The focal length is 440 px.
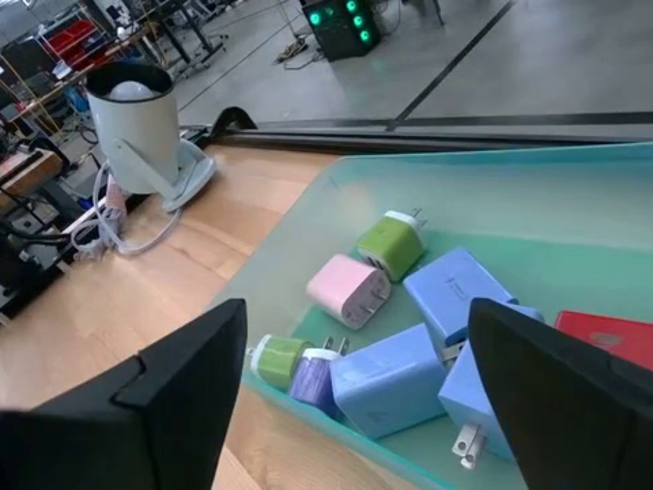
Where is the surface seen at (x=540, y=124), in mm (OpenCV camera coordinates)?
(878, -494, 1809)

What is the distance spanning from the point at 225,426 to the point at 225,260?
37.6 centimetres

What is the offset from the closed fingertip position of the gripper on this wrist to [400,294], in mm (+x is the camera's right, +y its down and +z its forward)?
(41, 16, 194)

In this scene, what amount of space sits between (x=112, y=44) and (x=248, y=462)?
6034 millimetres

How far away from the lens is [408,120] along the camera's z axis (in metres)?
2.35

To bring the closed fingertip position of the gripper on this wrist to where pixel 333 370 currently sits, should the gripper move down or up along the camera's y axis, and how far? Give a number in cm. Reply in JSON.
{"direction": "down", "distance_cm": 4.7}

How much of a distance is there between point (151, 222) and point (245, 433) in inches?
16.97

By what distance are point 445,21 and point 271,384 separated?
3456mm

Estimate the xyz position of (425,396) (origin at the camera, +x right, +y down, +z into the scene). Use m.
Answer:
(0.048, 0.074, 0.218)

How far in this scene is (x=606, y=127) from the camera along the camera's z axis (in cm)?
162.6

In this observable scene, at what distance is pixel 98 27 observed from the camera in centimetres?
503.5

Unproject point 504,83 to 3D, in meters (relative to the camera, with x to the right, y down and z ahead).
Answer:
(0.877, -0.798, 2.179)

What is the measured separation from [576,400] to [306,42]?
4.73 metres

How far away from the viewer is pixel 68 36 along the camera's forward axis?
4.85 metres

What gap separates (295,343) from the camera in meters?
0.27

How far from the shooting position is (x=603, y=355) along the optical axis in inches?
2.93

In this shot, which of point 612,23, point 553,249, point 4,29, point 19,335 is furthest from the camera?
point 4,29

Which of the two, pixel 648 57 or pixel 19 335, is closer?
pixel 19 335

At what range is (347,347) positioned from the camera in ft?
0.96

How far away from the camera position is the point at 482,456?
0.20m

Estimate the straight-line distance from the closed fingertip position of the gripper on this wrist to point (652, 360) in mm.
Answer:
137

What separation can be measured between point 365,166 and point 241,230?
0.19 metres

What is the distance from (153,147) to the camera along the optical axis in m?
0.56

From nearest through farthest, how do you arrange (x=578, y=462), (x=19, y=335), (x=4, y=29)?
(x=578, y=462) < (x=19, y=335) < (x=4, y=29)

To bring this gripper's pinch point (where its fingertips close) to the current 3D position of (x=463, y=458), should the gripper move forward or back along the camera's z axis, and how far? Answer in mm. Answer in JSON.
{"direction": "forward", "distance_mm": 87}

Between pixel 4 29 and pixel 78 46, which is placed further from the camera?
pixel 78 46
